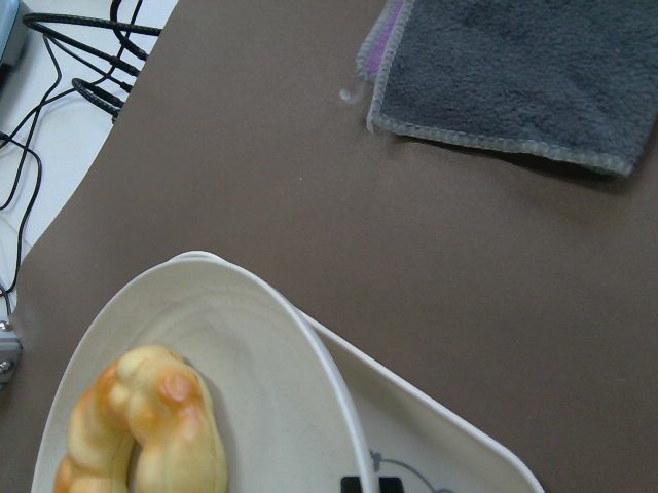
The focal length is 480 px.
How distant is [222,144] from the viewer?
0.276 metres

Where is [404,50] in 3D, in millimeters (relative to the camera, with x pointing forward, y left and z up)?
(223, -35, 91)

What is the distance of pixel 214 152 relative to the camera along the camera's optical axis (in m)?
0.278

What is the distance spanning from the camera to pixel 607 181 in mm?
188

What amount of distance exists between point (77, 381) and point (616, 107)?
0.914 feet

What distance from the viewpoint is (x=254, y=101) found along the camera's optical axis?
0.888ft

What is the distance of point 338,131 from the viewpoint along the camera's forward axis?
0.798 feet

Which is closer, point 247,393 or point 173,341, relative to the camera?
point 247,393

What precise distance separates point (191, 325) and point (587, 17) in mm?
213

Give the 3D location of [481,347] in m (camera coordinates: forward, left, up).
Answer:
(0.197, -0.063, -0.043)

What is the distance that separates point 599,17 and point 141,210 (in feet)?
0.849

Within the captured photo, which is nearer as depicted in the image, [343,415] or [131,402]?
[343,415]

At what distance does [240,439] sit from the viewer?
20.0 cm

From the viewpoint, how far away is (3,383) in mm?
326

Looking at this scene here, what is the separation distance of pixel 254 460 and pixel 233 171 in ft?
0.498

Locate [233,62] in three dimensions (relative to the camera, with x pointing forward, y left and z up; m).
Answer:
(0.282, 0.057, 0.109)

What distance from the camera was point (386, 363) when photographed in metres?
0.212

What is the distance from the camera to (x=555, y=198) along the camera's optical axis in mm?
195

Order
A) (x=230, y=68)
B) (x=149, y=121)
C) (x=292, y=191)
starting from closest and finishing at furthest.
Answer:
1. (x=292, y=191)
2. (x=230, y=68)
3. (x=149, y=121)

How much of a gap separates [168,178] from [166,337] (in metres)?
0.110

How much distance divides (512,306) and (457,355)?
0.101ft

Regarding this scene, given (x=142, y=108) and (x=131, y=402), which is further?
(x=142, y=108)

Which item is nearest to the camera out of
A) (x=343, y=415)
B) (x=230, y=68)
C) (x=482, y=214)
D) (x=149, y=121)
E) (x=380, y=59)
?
(x=343, y=415)
